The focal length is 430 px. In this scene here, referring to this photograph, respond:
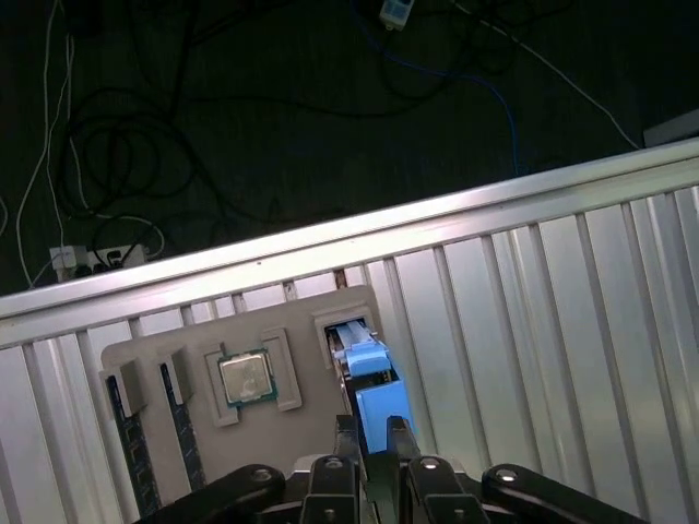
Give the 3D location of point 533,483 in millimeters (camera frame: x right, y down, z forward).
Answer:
(44, 52, 103)

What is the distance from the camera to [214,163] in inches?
45.23

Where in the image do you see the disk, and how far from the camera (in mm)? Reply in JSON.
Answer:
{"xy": [374, 399], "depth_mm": 176}

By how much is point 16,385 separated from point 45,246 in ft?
3.279

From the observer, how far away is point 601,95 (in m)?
1.223

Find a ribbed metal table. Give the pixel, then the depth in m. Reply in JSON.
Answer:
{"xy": [568, 284], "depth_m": 0.347}

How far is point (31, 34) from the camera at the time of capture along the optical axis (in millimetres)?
1125

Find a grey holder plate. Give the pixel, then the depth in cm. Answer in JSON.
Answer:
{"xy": [300, 438], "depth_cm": 32.7}

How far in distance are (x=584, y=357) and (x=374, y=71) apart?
3.390ft

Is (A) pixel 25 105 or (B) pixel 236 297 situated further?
(A) pixel 25 105

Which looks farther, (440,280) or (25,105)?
(25,105)

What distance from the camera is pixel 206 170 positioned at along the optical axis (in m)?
1.148

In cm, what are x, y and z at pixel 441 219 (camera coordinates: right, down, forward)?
(7.3, -3.8, 34.2)

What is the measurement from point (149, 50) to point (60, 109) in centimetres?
28.2

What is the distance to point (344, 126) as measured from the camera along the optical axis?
117.0 cm

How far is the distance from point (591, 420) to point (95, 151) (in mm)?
1252

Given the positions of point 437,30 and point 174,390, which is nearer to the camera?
point 174,390

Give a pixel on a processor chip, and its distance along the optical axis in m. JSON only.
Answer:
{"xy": [248, 378], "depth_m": 0.312}

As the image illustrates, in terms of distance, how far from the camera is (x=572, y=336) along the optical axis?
1.142 feet

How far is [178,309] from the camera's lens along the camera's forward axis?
0.327 metres

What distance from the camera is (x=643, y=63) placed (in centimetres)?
123.1
